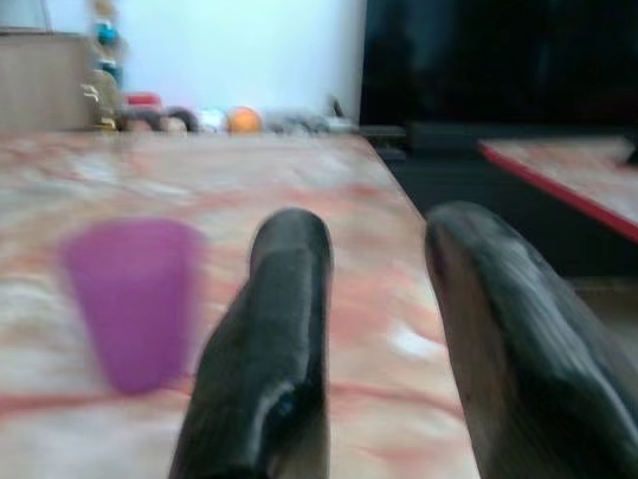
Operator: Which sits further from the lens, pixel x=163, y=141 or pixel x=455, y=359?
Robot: Pixel x=163, y=141
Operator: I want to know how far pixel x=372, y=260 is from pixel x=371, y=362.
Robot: 144 mm
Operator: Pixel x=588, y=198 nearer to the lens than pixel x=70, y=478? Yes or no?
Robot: No
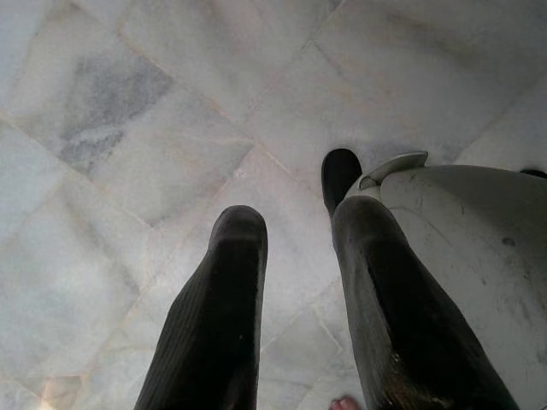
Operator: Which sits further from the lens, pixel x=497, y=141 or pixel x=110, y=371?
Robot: Pixel x=110, y=371
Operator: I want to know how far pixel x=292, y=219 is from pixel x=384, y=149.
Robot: 200 mm
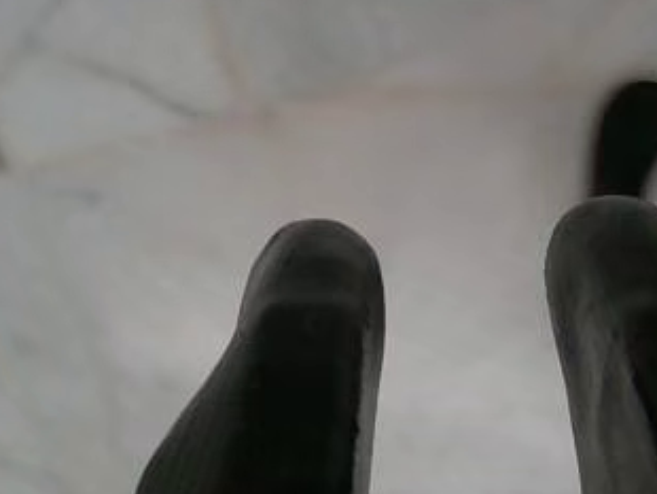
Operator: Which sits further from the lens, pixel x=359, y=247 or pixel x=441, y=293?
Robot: Pixel x=441, y=293
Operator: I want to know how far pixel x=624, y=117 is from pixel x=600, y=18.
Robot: 70 mm
